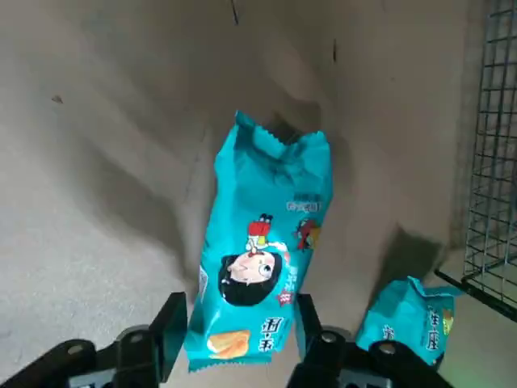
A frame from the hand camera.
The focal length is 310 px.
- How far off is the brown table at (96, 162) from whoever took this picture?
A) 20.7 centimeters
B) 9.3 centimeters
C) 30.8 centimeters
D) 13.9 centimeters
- D)
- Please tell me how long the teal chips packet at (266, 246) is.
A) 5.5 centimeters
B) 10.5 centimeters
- B)
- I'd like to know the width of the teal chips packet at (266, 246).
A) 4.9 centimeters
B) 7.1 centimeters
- A)
